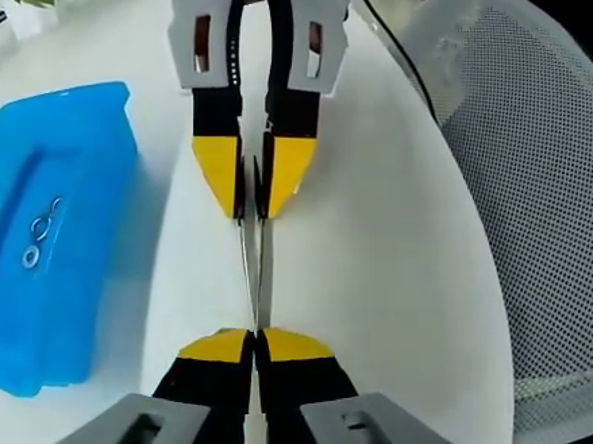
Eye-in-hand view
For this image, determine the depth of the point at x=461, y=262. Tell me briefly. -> 16.1 centimetres or so.
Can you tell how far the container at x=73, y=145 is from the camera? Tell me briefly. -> Close to 15.3 centimetres.
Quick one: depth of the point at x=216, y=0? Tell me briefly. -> It's 9.0 centimetres away.
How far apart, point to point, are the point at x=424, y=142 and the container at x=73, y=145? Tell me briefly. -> They're about 27.2 centimetres apart.
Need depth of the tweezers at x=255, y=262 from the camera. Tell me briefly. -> Around 14.5 centimetres.
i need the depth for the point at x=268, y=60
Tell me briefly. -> I'd say 24.6 centimetres.
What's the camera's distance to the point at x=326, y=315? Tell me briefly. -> Roughly 13.6 centimetres.
